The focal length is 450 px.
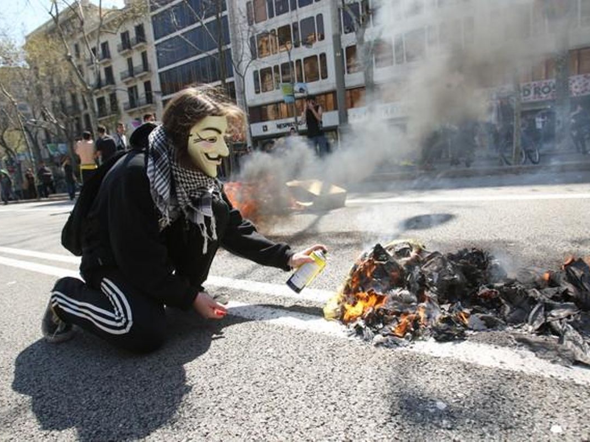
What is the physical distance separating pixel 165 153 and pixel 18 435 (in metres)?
1.36

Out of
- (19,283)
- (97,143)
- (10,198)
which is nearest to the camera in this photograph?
(19,283)

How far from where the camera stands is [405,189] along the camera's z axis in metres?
8.29

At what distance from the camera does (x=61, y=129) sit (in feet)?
77.0

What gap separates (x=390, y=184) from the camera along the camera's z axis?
9.41 meters

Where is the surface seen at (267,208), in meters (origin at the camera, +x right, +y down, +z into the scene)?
(-0.38, -0.17, 6.21)

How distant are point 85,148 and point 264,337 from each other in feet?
28.4

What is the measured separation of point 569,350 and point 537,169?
8092mm

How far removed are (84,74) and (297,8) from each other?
3021cm

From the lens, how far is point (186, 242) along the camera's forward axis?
2.61m

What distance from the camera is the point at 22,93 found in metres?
32.0

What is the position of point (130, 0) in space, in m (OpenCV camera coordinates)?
(-7.74, -10.36, 21.40)

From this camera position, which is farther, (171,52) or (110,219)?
(171,52)

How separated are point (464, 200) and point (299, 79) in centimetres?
2742

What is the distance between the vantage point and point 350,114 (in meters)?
13.8

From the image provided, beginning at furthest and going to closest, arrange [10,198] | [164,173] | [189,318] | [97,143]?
[10,198], [97,143], [189,318], [164,173]

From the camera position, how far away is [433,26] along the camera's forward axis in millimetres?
7093

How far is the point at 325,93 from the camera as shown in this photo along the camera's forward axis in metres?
31.2

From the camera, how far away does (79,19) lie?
747 inches

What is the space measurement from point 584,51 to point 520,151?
2306 millimetres

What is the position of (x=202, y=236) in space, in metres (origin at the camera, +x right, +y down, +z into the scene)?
(-0.52, 0.09, 2.57)

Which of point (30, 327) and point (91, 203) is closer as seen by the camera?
point (91, 203)

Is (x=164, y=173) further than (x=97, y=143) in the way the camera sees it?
No
